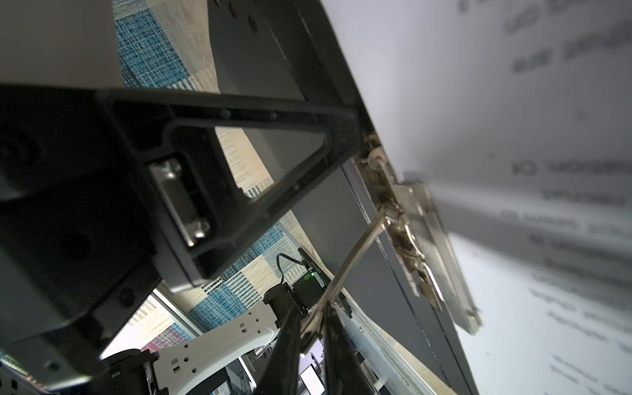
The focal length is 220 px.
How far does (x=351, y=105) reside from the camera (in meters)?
0.086

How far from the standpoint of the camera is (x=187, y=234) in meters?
0.077

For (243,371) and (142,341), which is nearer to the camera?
(243,371)

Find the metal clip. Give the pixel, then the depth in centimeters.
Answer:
(420, 246), 10.0 centimeters

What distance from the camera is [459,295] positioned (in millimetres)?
95

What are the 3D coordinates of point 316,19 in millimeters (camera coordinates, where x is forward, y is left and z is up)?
(75, -2, 55)

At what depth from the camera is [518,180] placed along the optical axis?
0.051 m

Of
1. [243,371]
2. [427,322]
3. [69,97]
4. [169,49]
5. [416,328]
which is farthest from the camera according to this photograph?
[169,49]

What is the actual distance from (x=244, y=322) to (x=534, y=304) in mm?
432

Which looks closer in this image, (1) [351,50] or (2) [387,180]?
(1) [351,50]

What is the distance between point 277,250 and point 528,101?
2.662 feet

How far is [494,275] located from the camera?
0.075 metres

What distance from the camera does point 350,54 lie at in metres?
0.069

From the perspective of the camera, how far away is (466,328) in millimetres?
105

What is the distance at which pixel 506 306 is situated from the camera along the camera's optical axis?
7.8 centimetres

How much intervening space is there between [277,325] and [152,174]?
1.387 feet

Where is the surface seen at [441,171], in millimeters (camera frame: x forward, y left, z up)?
(69, -40, 7)

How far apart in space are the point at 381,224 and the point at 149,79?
0.664 m
